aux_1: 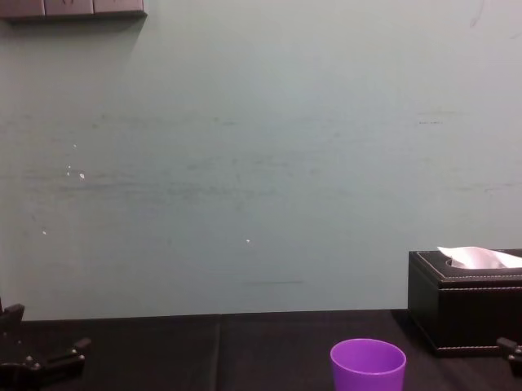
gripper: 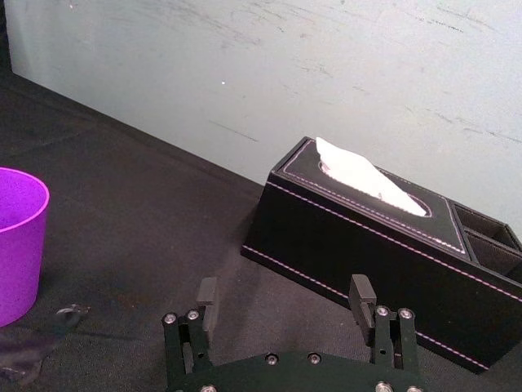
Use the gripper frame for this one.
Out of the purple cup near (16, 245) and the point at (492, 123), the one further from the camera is the point at (492, 123).
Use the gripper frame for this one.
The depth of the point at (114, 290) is 239 mm.
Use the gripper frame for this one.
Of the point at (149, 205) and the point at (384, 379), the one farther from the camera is the point at (149, 205).
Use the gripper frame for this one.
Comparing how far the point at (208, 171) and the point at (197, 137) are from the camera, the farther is the point at (197, 137).
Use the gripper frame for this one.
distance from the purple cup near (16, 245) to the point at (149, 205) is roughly 173 mm
